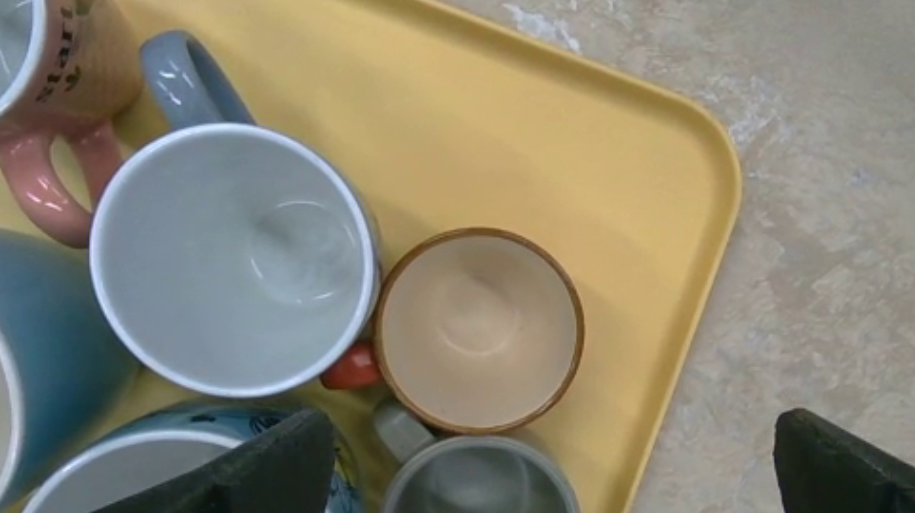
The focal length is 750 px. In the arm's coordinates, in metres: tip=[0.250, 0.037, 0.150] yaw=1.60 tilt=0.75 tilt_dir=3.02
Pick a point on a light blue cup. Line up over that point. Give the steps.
Light blue cup: at (33, 361)
Spot straight below the gripper: (509, 332)
Offset right in the picture ≈ -0.119 m
Offset up in the picture ≈ 0.008 m (measured parallel to the ground, though from here the point appears below the landing spot)
Picture right, in the arm's axes = (cos(yaw), sin(yaw)) = (cos(1.60), sin(1.60)) = (-0.029, 1.000)
Picture up, in the arm's axes = (-sin(yaw), cos(yaw)) = (-1.000, -0.029)
Move = offset right · picture right + offset up · picture up = -0.119 · (-0.029, 1.000) + 0.008 · (-1.000, -0.029) = (-0.005, -0.119) m
Target = tip + move = (0.250, 0.037) + (-0.005, -0.119) = (0.245, -0.082) m
Distance to move = √((-0.005)² + (-0.119)²) = 0.119 m
Already lined up (within 0.02 m)? 0.119 ≥ 0.02, so no
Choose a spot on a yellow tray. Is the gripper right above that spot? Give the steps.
Yellow tray: at (463, 124)
Spot straight below the gripper: (509, 332)
Offset right in the picture ≈ -0.016 m
Offset up in the picture ≈ 0.076 m
Picture right, in the arm's axes = (cos(yaw), sin(yaw)) = (cos(1.60), sin(1.60)) = (-0.029, 1.000)
Picture up, in the arm's axes = (-sin(yaw), cos(yaw)) = (-1.000, -0.029)
Move = offset right · picture right + offset up · picture up = -0.016 · (-0.029, 1.000) + 0.076 · (-1.000, -0.029) = (-0.076, -0.018) m
Target = tip + move = (0.250, 0.037) + (-0.076, -0.018) = (0.174, 0.019) m
Distance to move = √((-0.076)² + (-0.018)²) = 0.078 m
Lined up (within 0.02 m)? 0.078 ≥ 0.02, so no
